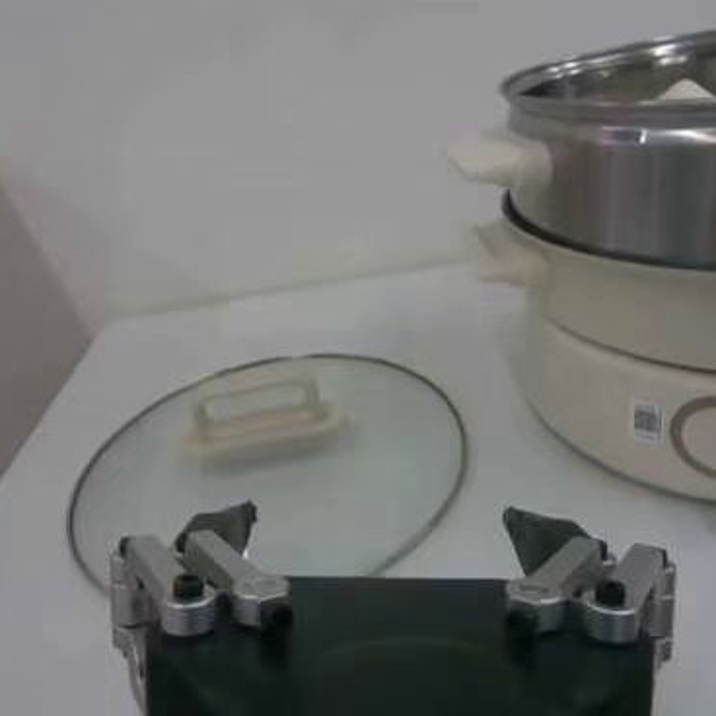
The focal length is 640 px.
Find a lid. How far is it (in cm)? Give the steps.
Pixel: (322, 436)
Edges: (81, 476), (466, 459)
Size in pixels = sqrt((466 - 81)^2 + (476 - 459)^2) = 385 px
True size ≈ 28.1 cm
Distance from the camera = focal length * true size / size in pixels = 640 * 28.1 / 385 = 46.7 cm
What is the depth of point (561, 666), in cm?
13.1
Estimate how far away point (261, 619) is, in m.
0.145
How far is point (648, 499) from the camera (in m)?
0.374
